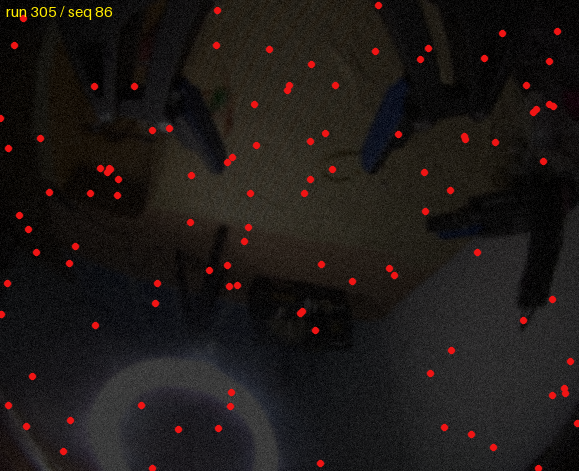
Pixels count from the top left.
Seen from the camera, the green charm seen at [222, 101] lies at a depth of 0.210 m.
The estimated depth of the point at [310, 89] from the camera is 0.212 m.
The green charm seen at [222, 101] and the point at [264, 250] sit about 0.266 m from each other.
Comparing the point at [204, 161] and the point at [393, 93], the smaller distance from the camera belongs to the point at [393, 93].
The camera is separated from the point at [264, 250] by 0.403 m.
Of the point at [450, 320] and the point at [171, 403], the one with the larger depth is the point at [450, 320].
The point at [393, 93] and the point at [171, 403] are 0.341 m apart.
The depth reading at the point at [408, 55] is 0.040 m.
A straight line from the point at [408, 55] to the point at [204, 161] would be 0.095 m long.
